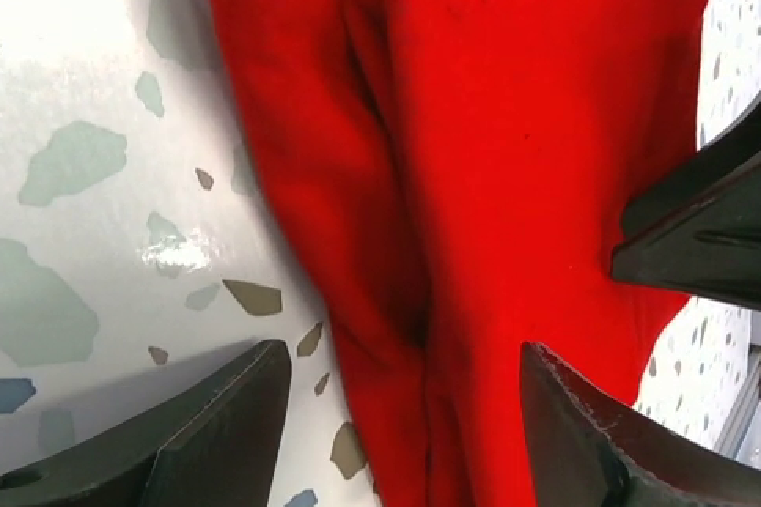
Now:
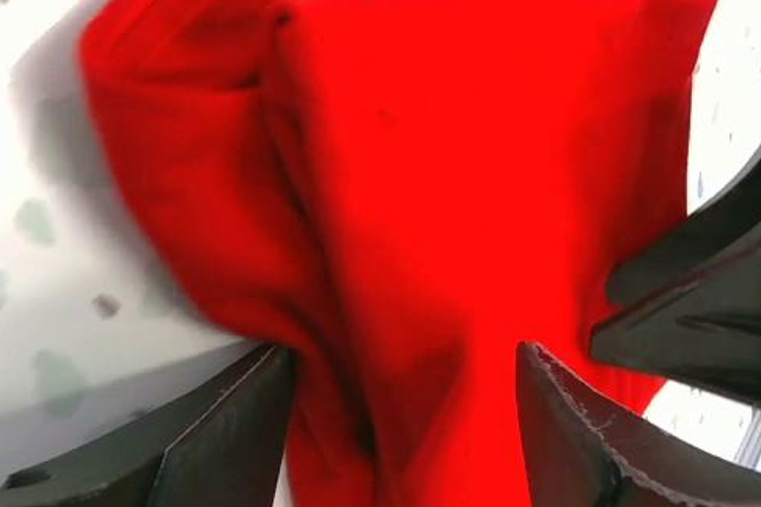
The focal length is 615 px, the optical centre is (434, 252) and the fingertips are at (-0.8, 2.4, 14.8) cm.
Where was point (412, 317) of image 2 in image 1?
[463, 208]
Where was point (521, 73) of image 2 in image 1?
out of view
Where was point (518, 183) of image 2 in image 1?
[549, 101]
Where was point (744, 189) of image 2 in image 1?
[750, 123]
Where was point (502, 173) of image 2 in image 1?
[536, 90]
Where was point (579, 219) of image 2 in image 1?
[599, 147]
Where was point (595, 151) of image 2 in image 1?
[615, 82]
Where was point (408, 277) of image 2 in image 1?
[460, 169]
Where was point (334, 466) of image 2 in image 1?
[384, 360]
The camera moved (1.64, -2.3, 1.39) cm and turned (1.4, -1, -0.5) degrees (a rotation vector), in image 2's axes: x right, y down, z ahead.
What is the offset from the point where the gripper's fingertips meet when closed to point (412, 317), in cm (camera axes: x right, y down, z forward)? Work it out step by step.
In image 1: (463, 208)
Lens distortion: small
Without the rotation = (463, 208) rotated by (-1.4, 1, 0.5) degrees = (474, 223)
Shift in y = 223 − 317 = -94 px
Pixels from centre = 223 − 252 = -29 px
Depth = (focal length × move down − pixels from centre × move ahead) / shift = (615 × (-2.3) − (-29) × 1.39) / (-94) = (-1414.5 − (-40.31)) / (-94) = -1374.19 / (-94) = 14.6 cm
Right of the camera = (x − centre x) × depth / focal length = (412 − 434) × 14.6 / 615 = -0.5 cm
Down from the camera = (y − centre y) × depth / focal length = (317 − 252) × 14.6 / 615 = 1.5 cm
From the fingertips = (right, down, depth) − fingertips = (-0.5, 1.5, 14.6) − (-0.8, 2.4, 14.8) = (0.3, -0.9, -0.2) cm
Would closing now pinch that exact spot? maybe
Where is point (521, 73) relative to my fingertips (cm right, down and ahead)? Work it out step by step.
In image 1: out of view, so can't triangulate
Depth ≈ 17.1 cm
Right of the camera = (x − centre x) × depth / focal length = (521 − 434) × 17.1 / 615 = 2.4 cm
Down from the camera = (y − centre y) × depth / focal length = (73 − 252) × 17.1 / 615 = -5.0 cm
From the fingertips = (right, down, depth) − fingertips = (2.4, -5.0, 17.1) − (-0.8, 2.4, 14.8) = (3.2, -7.4, 2.3) cm
Would closing now pinch that exact spot? no
